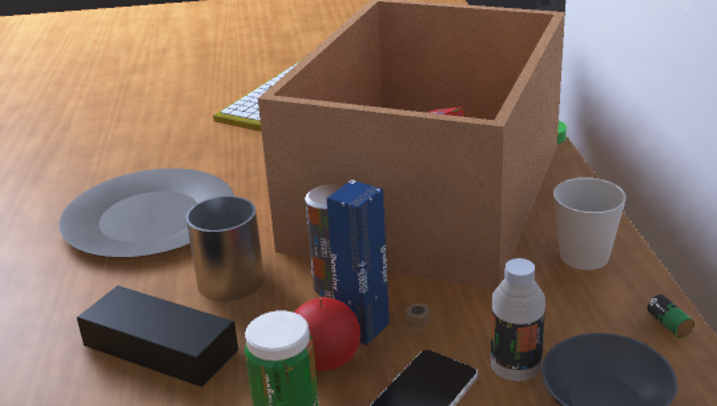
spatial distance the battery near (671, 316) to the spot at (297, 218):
18.3 in
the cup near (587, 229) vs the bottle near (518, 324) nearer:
The bottle
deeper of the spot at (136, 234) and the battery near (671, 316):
The spot at (136, 234)
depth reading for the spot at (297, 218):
45.1 in
